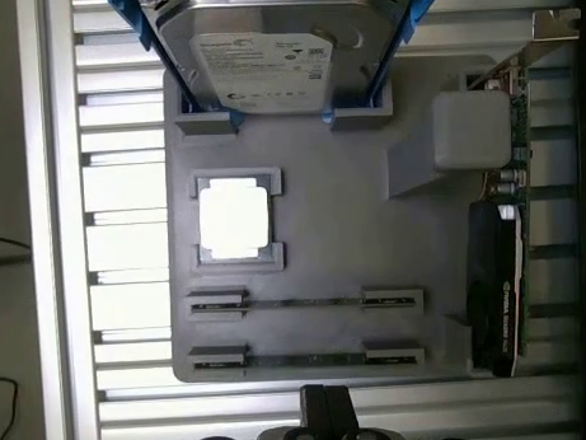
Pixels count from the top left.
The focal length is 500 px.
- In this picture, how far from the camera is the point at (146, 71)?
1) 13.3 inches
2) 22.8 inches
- 1
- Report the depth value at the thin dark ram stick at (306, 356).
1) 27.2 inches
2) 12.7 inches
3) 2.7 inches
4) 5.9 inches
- 2
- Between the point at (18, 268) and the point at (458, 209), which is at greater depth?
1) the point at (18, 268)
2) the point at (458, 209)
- 1
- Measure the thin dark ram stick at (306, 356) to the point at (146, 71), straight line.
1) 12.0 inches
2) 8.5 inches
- 2
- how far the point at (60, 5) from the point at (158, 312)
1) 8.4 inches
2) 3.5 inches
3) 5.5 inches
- 1
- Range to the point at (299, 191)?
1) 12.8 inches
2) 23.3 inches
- 1
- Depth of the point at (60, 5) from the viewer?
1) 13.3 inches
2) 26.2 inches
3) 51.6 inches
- 1
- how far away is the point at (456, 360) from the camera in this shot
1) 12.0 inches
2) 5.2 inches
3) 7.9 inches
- 1
